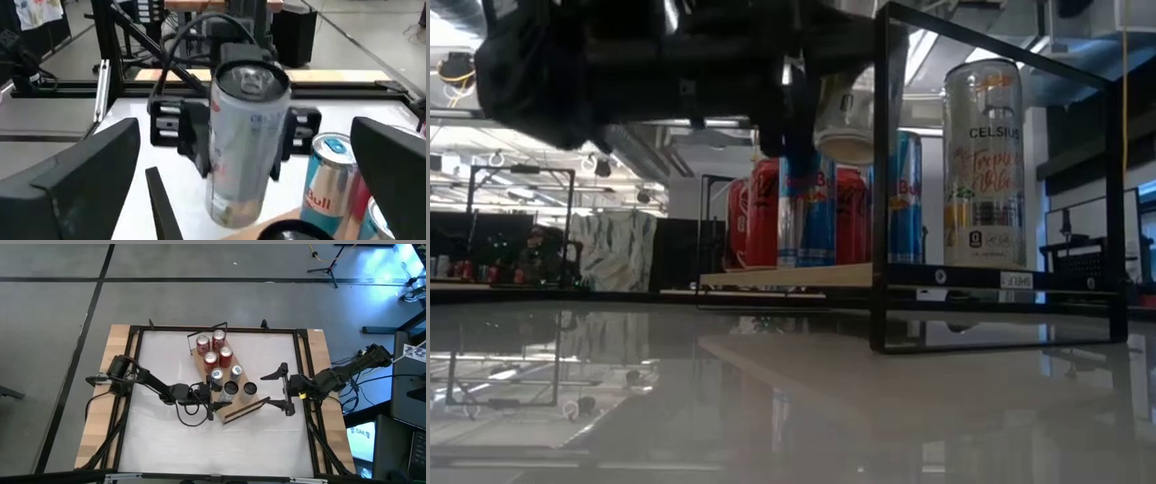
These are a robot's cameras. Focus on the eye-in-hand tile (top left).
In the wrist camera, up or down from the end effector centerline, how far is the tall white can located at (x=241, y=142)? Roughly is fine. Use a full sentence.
In the tool frame, the up-or-down offset from the tool line to the tall white can located at (x=241, y=142) is 0.06 m down.
